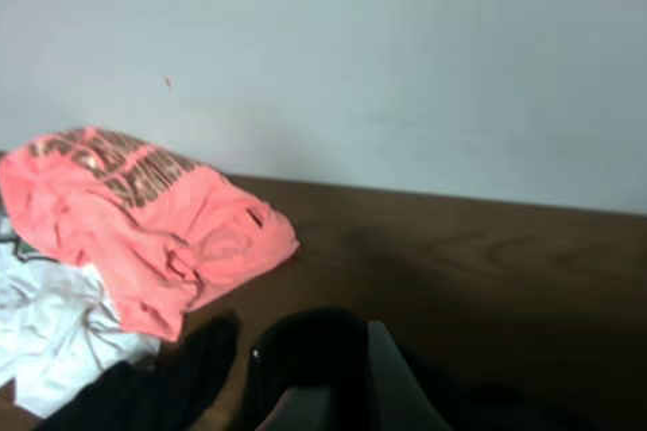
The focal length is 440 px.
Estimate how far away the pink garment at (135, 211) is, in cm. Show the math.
Physical span ≈ 31.9 cm
Edges: (51, 135), (226, 293)
Apparent span = sqrt((226 - 51)^2 + (293 - 135)^2) = 236 px
Distance from the camera = focal length * physical span / apparent span = 440 * 31.9 / 236 = 59.5 cm
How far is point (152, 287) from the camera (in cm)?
51.9
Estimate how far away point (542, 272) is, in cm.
61.7
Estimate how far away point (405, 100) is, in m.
0.558
